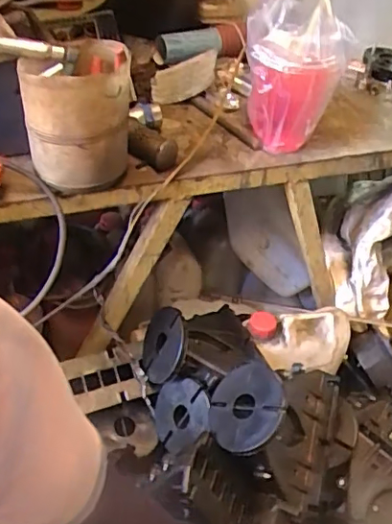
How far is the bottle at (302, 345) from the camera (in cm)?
93.5
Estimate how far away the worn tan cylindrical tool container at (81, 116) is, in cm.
68.2
